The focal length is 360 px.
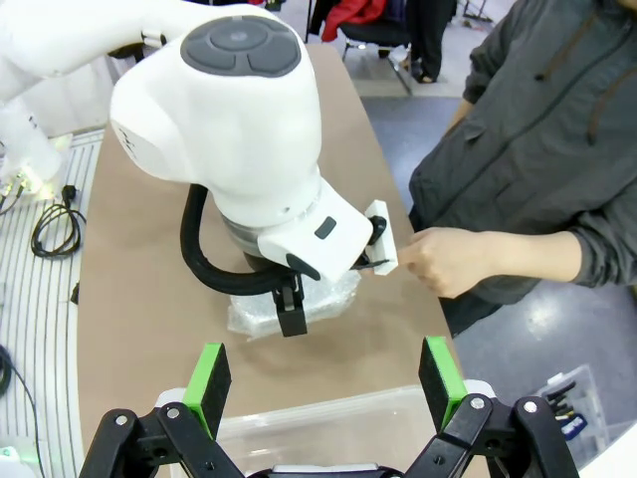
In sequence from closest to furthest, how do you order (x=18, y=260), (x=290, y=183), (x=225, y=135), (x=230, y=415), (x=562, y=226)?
1. (x=225, y=135)
2. (x=290, y=183)
3. (x=230, y=415)
4. (x=562, y=226)
5. (x=18, y=260)

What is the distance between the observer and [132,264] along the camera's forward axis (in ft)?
1.824

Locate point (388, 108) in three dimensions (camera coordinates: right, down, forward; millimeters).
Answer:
(434, -858, 2132)

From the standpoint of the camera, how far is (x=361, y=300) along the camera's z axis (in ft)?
1.838

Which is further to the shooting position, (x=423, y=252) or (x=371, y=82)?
(x=371, y=82)

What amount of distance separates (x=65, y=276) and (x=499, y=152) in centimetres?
90.0

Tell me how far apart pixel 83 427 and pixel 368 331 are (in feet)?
1.544

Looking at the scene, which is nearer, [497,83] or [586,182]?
[586,182]

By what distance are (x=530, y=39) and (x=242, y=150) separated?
49.3cm

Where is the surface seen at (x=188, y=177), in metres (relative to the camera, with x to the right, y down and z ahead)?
(-0.087, -0.046, 0.230)

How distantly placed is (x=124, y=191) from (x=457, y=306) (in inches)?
29.81

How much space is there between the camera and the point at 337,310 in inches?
20.51

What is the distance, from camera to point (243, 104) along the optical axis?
18.3 centimetres

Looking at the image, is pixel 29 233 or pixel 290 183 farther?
pixel 29 233

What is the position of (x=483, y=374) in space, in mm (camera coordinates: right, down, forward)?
(713, 561, 1402)

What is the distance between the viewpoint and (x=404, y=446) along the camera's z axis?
1.484 ft

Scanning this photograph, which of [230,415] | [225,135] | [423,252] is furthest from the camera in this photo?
[230,415]

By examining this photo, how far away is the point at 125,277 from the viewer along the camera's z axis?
0.544 metres

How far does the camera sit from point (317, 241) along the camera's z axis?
0.917 ft

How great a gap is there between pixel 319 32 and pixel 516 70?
2051mm

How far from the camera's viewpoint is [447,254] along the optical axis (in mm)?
405

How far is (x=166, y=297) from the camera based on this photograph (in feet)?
1.755

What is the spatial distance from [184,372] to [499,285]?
57.5cm
